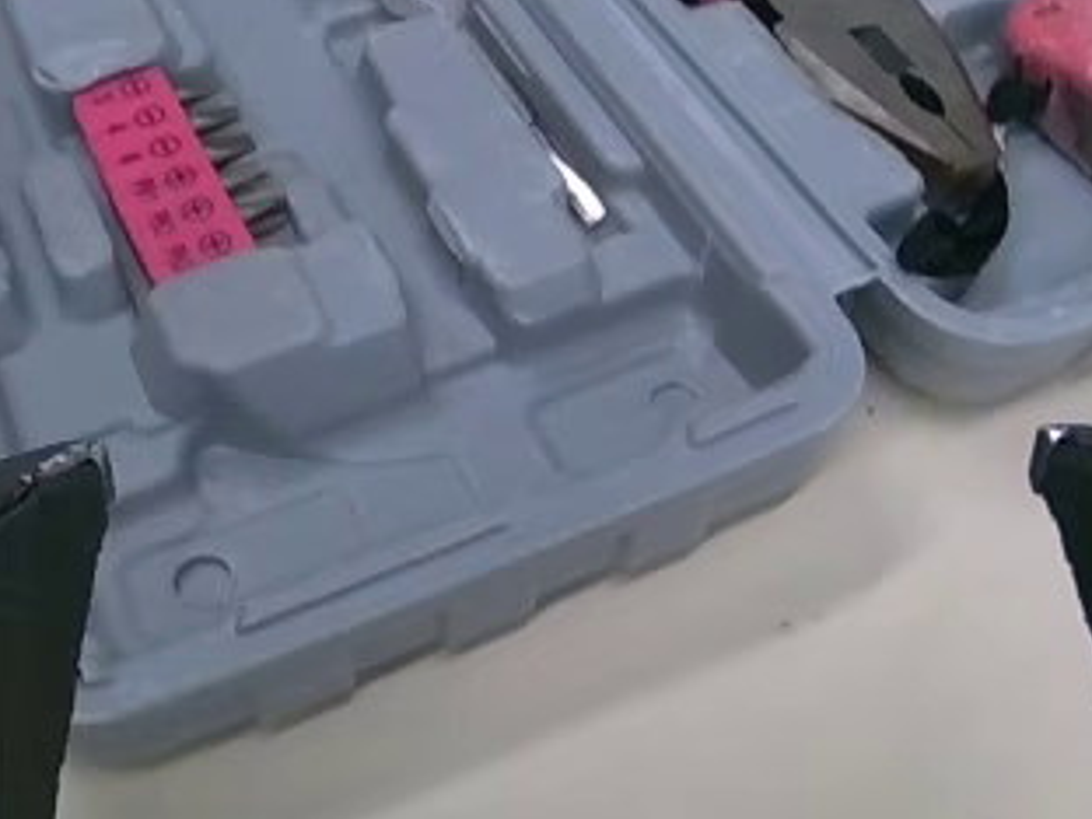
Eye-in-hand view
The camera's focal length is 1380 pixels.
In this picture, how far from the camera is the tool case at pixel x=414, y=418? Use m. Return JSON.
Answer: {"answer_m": 0.187}
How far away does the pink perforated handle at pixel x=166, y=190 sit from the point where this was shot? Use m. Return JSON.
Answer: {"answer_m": 0.207}
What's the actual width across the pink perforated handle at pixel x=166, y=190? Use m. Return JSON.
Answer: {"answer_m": 0.016}
